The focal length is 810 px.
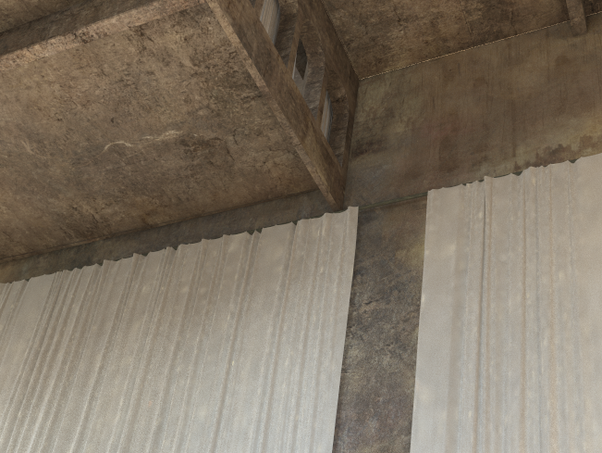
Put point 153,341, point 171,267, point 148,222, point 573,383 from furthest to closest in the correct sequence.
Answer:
point 148,222 > point 171,267 > point 153,341 > point 573,383

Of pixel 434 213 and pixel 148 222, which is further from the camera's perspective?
pixel 148 222

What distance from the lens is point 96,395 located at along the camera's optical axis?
36.4 ft

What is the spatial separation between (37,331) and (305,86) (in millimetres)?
5415

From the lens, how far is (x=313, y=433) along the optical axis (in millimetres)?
9093

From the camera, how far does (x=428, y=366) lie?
900 cm

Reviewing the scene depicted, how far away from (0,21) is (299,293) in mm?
4826

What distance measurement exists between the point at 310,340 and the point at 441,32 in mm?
5221

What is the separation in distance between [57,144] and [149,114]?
1.58m

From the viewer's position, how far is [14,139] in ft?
39.8

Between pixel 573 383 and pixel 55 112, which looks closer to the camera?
pixel 573 383

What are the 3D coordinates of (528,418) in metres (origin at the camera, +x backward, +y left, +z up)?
(-8.09, -2.35, -1.95)

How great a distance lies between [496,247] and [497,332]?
3.98ft

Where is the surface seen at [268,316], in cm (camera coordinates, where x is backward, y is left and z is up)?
(-1061, 42, -116)

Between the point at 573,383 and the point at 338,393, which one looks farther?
the point at 338,393

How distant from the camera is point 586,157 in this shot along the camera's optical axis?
32.8 ft

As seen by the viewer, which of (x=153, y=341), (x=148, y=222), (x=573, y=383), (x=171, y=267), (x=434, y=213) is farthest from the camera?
(x=148, y=222)

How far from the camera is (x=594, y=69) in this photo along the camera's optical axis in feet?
36.7

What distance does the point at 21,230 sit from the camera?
44.9 ft

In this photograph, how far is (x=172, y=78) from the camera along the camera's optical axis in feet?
35.8

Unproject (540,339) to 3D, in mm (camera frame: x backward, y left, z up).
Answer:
(-8609, -2593, -1197)

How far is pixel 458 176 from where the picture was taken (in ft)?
36.0

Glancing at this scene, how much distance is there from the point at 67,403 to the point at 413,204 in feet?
18.1
